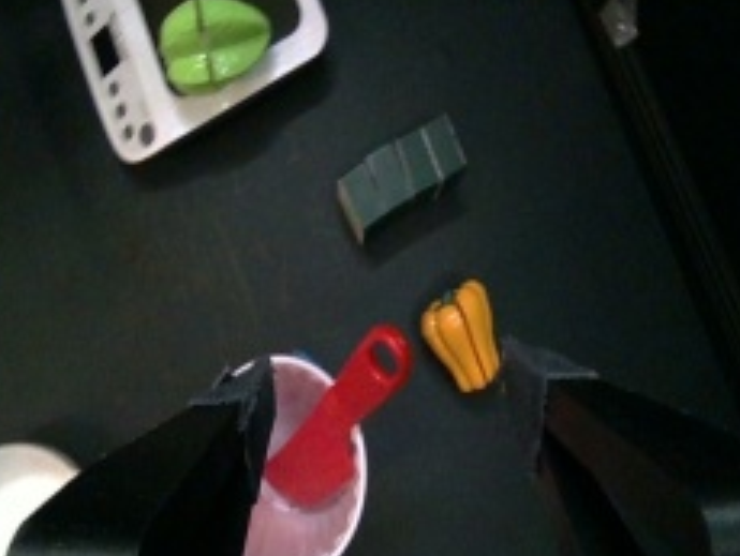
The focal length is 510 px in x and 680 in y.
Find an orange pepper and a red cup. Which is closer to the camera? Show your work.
Orange pepper: at (464, 332), depth ≈ 36.7 cm
Red cup: at (300, 547), depth ≈ 31.5 cm
Comparison: 31.5 < 36.7
Answer: red cup
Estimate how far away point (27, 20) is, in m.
0.430
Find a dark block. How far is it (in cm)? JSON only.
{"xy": [400, 178], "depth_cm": 38.7}
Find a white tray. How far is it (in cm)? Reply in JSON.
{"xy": [123, 107], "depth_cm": 39.5}
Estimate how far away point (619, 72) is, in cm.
43.9
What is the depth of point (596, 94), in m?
0.439
